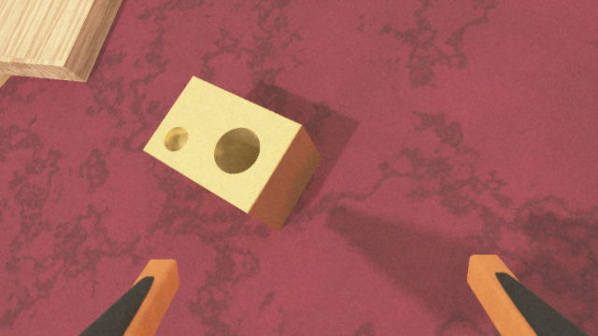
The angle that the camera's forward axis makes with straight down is 25 deg.
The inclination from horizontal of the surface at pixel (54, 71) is 90 deg.
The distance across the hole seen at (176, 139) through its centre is 14 millimeters.
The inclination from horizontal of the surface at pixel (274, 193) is 90 deg.
